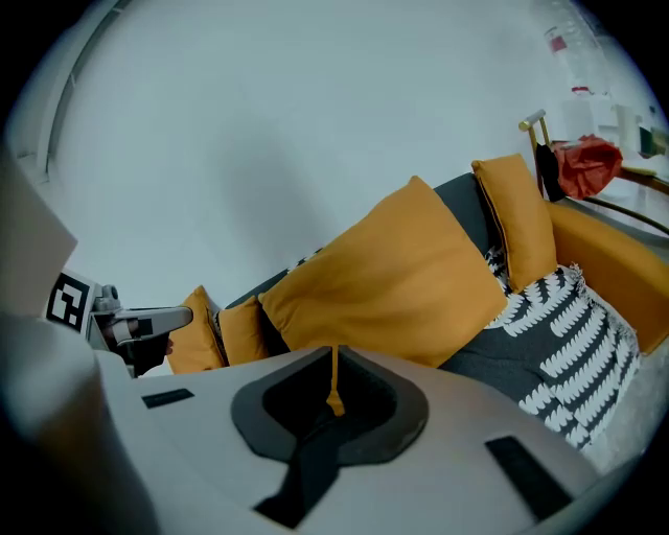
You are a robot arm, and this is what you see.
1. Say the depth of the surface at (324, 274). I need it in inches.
12.5 in
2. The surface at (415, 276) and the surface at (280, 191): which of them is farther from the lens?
the surface at (280, 191)
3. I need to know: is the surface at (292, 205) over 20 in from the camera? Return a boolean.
false
